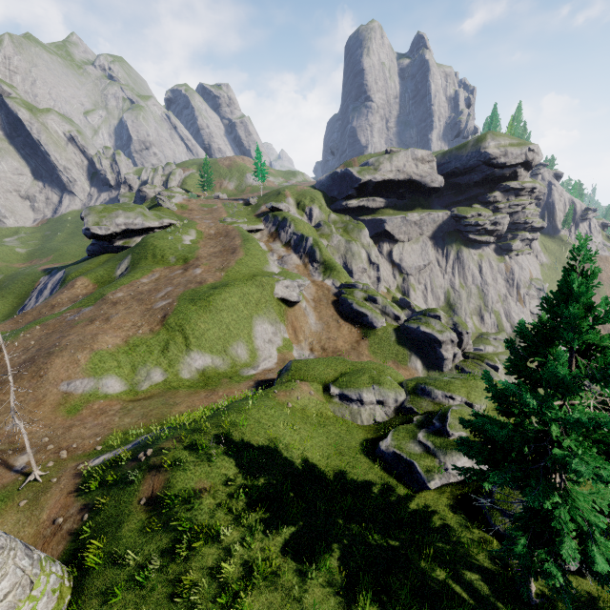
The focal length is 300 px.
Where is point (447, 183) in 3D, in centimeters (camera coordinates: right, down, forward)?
(3279, -2797, 7019)

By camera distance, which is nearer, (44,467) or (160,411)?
(44,467)

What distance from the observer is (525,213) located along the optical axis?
227 feet

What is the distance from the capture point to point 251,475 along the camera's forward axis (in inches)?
540

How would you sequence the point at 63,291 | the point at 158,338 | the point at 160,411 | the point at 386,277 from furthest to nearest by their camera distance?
the point at 386,277 > the point at 63,291 > the point at 158,338 > the point at 160,411

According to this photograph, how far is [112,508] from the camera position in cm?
1310

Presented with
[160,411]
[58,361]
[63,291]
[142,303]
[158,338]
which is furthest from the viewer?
[63,291]

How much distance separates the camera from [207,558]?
1090cm

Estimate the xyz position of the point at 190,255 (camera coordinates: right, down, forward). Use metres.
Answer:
(-15.26, -6.52, 40.53)

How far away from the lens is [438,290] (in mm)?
66688

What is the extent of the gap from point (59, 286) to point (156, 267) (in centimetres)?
1855

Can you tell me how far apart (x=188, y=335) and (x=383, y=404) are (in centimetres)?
1760

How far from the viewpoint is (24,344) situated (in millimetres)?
26234

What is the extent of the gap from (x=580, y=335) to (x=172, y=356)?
2618 centimetres

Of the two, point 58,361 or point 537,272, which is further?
point 537,272

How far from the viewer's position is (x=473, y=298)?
66.3m

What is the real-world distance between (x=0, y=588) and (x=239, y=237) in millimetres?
41077

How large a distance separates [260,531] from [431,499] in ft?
27.5

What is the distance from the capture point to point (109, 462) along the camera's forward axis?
50.9 feet

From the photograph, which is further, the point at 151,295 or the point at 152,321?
the point at 151,295

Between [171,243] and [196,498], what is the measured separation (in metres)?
37.0

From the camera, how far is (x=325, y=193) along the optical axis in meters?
69.1

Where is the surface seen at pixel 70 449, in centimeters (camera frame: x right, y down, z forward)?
(-1335, 820, 1733)
